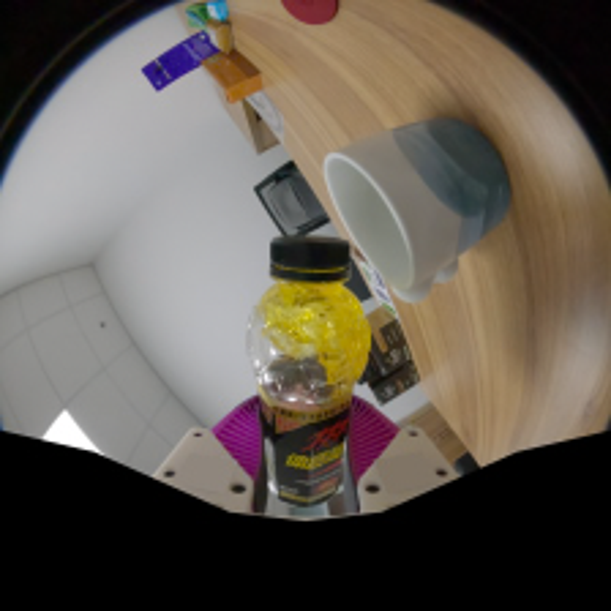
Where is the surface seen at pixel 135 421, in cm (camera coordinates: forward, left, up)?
(133.9, 137.9, -94.0)

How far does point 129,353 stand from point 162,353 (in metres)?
0.346

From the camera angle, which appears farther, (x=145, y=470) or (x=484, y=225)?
(x=145, y=470)

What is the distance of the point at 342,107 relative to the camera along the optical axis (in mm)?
196

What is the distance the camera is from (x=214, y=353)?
1910 mm

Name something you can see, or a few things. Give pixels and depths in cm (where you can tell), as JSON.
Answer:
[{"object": "purple box", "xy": [186, 61]}, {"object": "wooden table", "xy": [478, 69]}, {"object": "grey-blue cup", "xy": [415, 197], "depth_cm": 8.4}, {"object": "clear plastic bottle", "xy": [306, 355]}]

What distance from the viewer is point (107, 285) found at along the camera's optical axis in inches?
65.91

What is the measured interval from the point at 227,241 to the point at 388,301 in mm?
1440

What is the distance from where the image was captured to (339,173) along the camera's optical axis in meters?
0.133

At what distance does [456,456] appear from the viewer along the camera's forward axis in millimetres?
1494

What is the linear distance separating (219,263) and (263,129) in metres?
1.059

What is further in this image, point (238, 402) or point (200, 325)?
point (238, 402)

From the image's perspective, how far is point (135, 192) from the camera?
133.4 cm

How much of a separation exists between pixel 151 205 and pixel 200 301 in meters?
0.934

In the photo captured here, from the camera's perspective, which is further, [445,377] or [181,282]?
[181,282]

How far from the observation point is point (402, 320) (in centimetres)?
52.9

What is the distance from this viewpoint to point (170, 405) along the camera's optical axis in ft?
6.114

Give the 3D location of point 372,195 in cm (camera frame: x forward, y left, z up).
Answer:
(15.4, -4.7, 7.8)
